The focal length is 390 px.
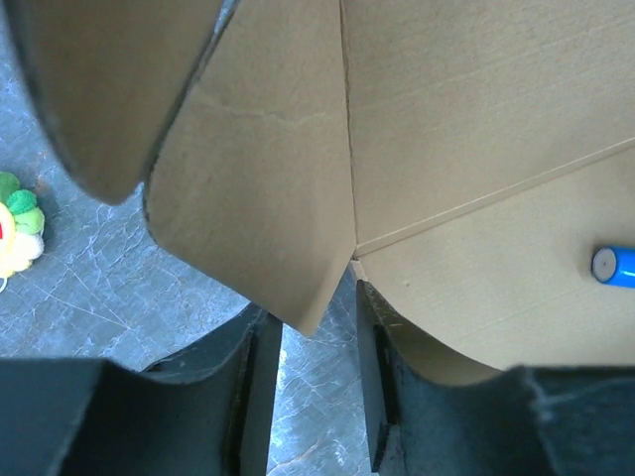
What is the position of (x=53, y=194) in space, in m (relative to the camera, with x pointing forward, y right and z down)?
(0.274, -0.192, -0.032)

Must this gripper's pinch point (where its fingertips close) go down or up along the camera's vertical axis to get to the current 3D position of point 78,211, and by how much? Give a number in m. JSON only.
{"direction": "up", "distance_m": 0.038}

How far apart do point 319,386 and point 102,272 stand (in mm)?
173

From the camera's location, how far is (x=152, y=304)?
27.2 cm

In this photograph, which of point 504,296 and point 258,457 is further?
point 504,296

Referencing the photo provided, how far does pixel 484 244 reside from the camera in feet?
0.913

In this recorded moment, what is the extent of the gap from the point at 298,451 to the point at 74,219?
0.227 meters

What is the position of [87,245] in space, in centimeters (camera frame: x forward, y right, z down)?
(27.3, -16.6, 0.4)

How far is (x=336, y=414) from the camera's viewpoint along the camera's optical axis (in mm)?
272

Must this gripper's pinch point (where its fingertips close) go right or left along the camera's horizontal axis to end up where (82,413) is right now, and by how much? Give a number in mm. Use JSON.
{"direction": "left", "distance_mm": 18}

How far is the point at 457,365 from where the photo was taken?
0.070m

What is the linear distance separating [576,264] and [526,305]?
4.9cm

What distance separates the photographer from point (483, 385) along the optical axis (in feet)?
0.124

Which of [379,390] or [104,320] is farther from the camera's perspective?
[104,320]

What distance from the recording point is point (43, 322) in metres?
0.270

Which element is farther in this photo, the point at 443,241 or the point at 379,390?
the point at 443,241

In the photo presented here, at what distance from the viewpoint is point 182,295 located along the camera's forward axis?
273mm

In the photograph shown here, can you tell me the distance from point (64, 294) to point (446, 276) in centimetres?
27.0

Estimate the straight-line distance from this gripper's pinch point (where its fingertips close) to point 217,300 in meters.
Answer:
0.146

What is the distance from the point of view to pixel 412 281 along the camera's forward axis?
0.275 m

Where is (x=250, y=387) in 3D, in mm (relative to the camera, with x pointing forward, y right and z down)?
(76, -14, 29)

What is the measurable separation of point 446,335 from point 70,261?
271 millimetres

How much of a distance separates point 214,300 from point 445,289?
0.164 meters

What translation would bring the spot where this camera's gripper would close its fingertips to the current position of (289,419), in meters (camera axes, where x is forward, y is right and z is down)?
(0.121, -0.022, 0.108)

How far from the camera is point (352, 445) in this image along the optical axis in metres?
0.271
